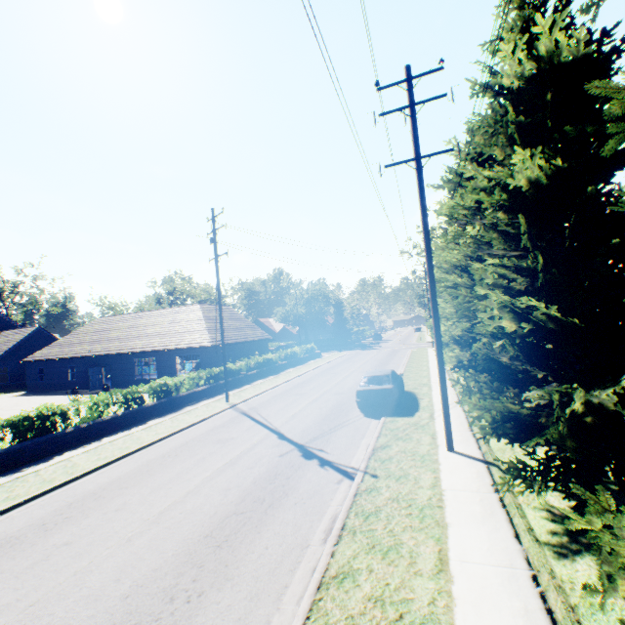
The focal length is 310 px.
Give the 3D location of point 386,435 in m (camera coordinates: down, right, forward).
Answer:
(4.33, 2.61, 11.05)

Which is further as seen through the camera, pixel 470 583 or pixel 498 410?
pixel 498 410

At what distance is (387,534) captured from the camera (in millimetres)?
5875

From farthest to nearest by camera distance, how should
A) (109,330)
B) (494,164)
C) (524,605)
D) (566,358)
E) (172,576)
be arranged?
(109,330) > (494,164) > (566,358) > (172,576) > (524,605)

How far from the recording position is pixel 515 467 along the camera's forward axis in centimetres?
616

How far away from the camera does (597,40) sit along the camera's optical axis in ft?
18.8

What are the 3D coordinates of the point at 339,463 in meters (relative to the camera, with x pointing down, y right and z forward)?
(4.53, 0.81, 9.38)

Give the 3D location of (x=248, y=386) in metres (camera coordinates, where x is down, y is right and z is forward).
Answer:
(5.71, -4.95, 24.20)

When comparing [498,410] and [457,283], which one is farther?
[457,283]

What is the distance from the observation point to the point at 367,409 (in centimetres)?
1493

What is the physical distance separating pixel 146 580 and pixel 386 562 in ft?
13.5

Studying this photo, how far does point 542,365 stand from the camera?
6324 millimetres

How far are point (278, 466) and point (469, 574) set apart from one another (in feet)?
19.3

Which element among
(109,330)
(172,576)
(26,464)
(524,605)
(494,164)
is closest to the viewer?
(524,605)

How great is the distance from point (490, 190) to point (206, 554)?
375 inches

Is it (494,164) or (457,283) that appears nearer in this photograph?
(494,164)

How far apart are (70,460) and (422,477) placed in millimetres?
12190

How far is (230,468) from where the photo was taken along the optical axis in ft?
31.8

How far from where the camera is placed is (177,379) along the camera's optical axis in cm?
2028

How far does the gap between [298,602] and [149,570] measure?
9.45 feet

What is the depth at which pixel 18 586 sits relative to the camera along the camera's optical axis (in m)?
5.55

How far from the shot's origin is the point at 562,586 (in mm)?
4570

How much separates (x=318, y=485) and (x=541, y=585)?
4.84m
